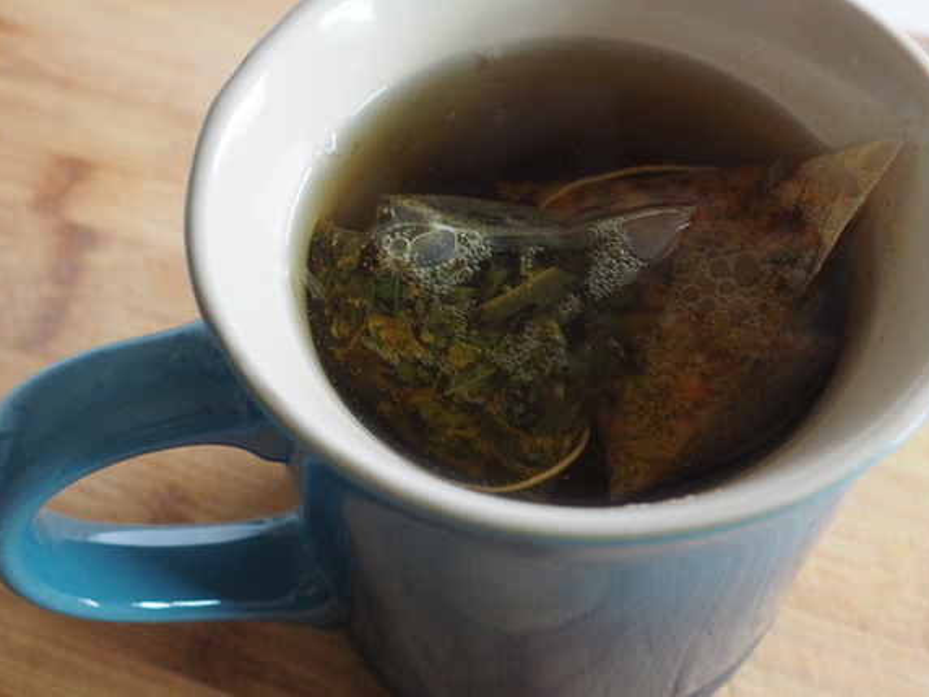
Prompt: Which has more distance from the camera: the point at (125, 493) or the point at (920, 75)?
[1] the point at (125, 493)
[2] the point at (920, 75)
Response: 1

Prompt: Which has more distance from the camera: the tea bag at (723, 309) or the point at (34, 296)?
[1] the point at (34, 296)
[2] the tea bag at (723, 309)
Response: 1

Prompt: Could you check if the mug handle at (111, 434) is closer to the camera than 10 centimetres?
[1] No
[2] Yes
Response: 1

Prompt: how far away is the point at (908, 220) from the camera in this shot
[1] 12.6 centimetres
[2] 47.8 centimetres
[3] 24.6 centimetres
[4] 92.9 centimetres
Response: 3

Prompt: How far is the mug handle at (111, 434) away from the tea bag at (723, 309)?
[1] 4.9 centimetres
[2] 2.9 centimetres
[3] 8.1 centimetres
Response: 3

